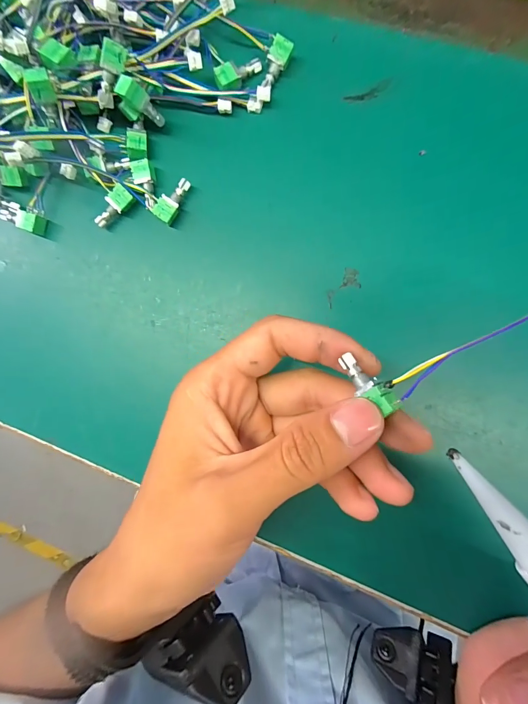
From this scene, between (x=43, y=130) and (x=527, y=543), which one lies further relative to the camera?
(x=43, y=130)

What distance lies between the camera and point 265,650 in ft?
0.765

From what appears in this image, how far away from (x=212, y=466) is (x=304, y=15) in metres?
0.260

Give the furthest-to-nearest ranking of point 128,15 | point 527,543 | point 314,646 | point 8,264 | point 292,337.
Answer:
1. point 8,264
2. point 314,646
3. point 128,15
4. point 292,337
5. point 527,543

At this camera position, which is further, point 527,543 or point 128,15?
point 128,15

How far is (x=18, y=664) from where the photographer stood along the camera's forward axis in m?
0.193

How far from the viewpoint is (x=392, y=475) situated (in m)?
0.124

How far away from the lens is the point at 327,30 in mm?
200

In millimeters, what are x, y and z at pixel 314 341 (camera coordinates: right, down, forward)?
(21, -4, 142)

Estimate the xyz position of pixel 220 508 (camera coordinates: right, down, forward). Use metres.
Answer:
(-0.015, 0.056, 0.119)

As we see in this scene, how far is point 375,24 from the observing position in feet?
0.646

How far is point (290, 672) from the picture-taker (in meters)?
0.221

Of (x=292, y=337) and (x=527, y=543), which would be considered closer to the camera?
(x=527, y=543)

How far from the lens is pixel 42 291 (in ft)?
2.085

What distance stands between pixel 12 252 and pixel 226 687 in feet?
2.233

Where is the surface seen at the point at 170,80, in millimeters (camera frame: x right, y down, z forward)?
(-55, -160, 198)

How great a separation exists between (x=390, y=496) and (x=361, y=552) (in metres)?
0.097

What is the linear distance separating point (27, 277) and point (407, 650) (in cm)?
72.7

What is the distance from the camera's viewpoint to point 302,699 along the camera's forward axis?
209 mm

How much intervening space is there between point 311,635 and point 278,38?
38.5 cm

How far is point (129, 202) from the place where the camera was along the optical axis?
0.670 ft

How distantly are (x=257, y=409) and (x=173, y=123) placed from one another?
0.187 m

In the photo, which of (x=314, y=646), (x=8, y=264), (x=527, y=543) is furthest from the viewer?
(x=8, y=264)
